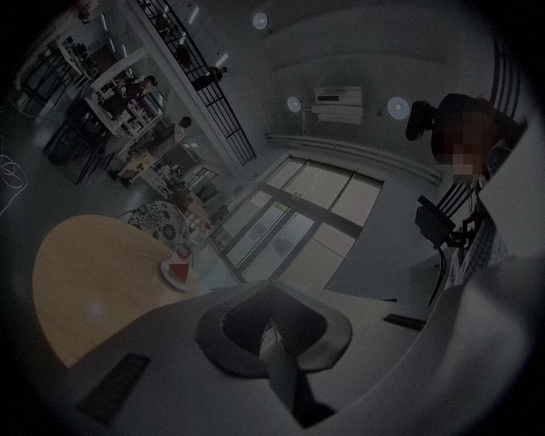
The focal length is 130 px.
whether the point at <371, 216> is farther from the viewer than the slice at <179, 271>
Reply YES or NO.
YES
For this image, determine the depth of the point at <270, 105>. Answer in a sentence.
Judging by eye, the point at <270, 105> is 3.78 m from the camera.
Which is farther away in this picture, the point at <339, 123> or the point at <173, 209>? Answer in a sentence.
Between the point at <173, 209> and the point at <339, 123>, the one that lies farther from the camera is the point at <339, 123>.
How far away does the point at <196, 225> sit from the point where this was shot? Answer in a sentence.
The picture puts the point at <196, 225> at a depth of 2.93 m.
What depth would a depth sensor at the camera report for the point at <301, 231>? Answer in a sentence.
The distance between the lens and the point at <301, 231> is 2.96 m.
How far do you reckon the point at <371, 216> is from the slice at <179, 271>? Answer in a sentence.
The real-world distance between the point at <371, 216> and the slice at <179, 271> is approximately 3.05 m.
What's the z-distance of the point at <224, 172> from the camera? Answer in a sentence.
The point at <224, 172> sits 4.91 m from the camera.
